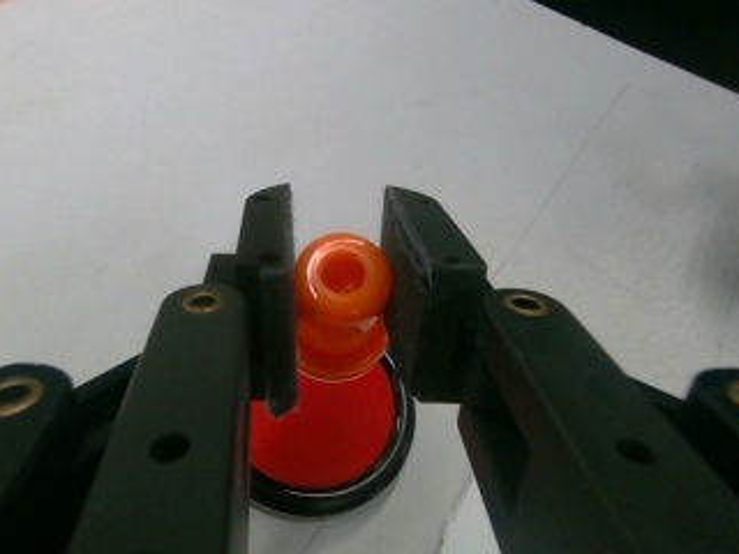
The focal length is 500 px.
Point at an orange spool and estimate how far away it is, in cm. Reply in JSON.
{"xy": [340, 266], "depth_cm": 10.1}
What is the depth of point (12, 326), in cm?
16.6
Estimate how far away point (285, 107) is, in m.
0.259
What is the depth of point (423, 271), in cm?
8.3
